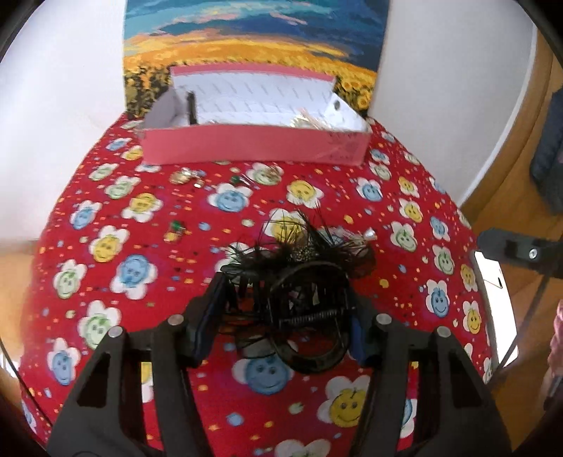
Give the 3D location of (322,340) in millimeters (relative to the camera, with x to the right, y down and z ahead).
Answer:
(29, 76, 124)

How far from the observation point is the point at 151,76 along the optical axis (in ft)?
0.857

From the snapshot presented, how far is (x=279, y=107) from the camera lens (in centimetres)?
34.2

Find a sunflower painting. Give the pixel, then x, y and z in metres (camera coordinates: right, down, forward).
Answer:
[246, 53], at (-0.053, -0.289, 0.277)

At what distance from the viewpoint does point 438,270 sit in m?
0.170

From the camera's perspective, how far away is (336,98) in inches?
12.28

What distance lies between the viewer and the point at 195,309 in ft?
0.258

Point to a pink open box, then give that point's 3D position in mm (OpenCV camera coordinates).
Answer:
(253,144), at (-26, -85, 217)

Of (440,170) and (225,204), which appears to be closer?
(225,204)

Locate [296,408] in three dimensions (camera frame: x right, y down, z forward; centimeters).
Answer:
(1.1, 10.9, 9.3)

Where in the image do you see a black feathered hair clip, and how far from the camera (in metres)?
[303,278], 0.099 metres

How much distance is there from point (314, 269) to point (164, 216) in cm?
14.1

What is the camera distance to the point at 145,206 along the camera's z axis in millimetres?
176

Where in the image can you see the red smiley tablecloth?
[106,246]

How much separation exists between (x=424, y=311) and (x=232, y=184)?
0.705 ft

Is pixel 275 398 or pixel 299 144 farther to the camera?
pixel 299 144

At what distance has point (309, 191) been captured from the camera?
0.717 ft

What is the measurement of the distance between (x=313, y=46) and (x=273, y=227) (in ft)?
1.120

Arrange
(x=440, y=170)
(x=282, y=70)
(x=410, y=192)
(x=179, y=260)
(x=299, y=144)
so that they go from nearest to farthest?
(x=179, y=260) → (x=299, y=144) → (x=410, y=192) → (x=282, y=70) → (x=440, y=170)

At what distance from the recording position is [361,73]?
1.076ft

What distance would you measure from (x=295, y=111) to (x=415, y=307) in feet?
1.156
